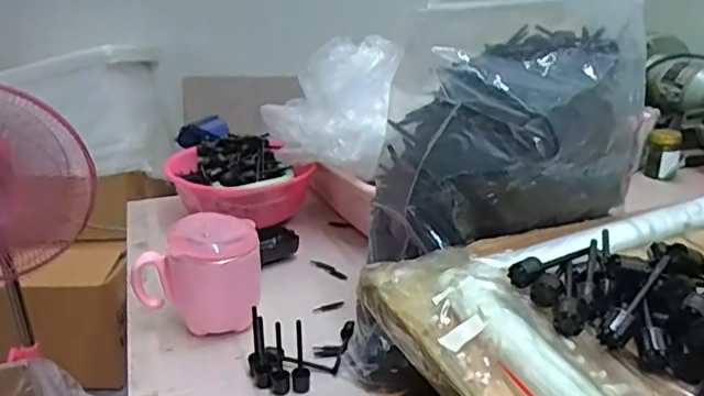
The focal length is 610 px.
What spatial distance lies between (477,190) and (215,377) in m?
0.269

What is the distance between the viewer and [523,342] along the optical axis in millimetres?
293

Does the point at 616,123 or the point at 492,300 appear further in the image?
the point at 616,123

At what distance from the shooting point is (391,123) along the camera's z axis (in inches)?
19.16

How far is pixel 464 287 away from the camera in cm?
33.9

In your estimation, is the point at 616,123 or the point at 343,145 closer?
the point at 616,123

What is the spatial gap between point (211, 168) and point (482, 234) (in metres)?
0.396

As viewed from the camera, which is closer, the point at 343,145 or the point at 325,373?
the point at 325,373

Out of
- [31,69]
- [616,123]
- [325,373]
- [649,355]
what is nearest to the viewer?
[649,355]

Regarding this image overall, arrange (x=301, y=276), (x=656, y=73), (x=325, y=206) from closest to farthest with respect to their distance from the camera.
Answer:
(x=301, y=276)
(x=325, y=206)
(x=656, y=73)

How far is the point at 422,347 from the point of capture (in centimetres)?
32.2

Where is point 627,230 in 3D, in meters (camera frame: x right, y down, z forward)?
(0.180, 0.021, 0.402)

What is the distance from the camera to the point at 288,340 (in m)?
0.544

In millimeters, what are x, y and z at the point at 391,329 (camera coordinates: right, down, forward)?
(22, 75, 350)

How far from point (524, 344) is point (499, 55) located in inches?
10.25

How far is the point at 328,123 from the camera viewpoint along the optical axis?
701 millimetres

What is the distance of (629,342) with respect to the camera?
0.296m

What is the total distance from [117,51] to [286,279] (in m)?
1.081

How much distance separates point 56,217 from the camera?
97.5cm

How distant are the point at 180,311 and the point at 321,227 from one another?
0.770ft

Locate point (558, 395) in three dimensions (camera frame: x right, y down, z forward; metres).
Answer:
(0.088, 0.084, 0.263)

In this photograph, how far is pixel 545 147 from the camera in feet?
1.366

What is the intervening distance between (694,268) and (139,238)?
1.978 feet
